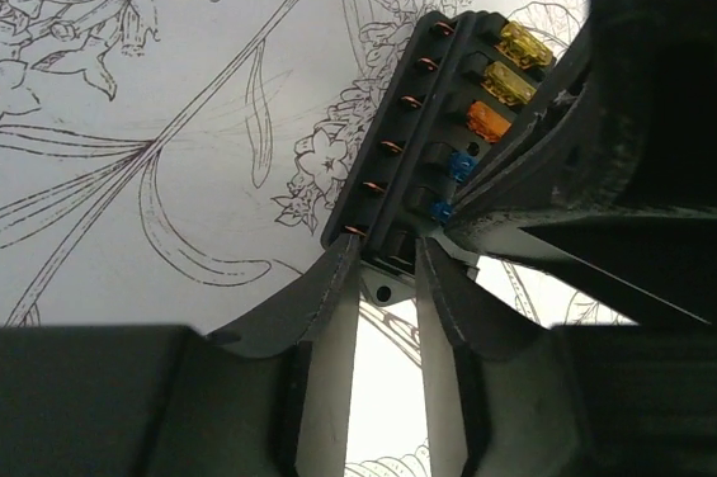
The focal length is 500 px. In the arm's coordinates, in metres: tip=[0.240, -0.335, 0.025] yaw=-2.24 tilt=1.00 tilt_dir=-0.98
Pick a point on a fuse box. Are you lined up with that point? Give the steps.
Fuse box: at (470, 69)
Where the gripper would land if lowered vertically: (369, 245)
Offset right in the picture ≈ 0.031 m
Offset up in the picture ≈ 0.055 m
Picture right, in the arm's axes = (cos(yaw), sin(yaw)) = (cos(-2.24), sin(-2.24)) = (-0.620, -0.784)
Picture up, in the arm's axes = (-sin(yaw), cos(yaw)) = (0.784, -0.620)
Move = offset right × picture right + offset up × picture up = 0.031 × (-0.620, -0.784) + 0.055 × (0.784, -0.620) = (0.024, -0.058) m
Goal = tip + move = (0.240, -0.335) + (0.024, -0.058) = (0.264, -0.393) m
Length of the move = √(0.024² + (-0.058)²) = 0.063 m
Lined up (within 0.02 m)? 0.063 ≥ 0.02, so no
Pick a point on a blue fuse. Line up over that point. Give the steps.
Blue fuse: at (438, 216)
Where the gripper would land if lowered vertically: (369, 245)
Offset right in the picture ≈ 0.019 m
Offset up in the picture ≈ 0.008 m
Picture right, in the arm's axes = (cos(yaw), sin(yaw)) = (cos(-2.24), sin(-2.24)) = (-0.620, -0.784)
Picture up, in the arm's axes = (-sin(yaw), cos(yaw)) = (0.784, -0.620)
Move = offset right × picture right + offset up × picture up = 0.019 × (-0.620, -0.784) + 0.008 × (0.784, -0.620) = (-0.006, -0.020) m
Goal = tip + move = (0.240, -0.335) + (-0.006, -0.020) = (0.234, -0.355) m
Length of the move = √((-0.006)² + (-0.020)²) = 0.021 m
Already lined up (within 0.02 m)? 0.021 ≥ 0.02, so no
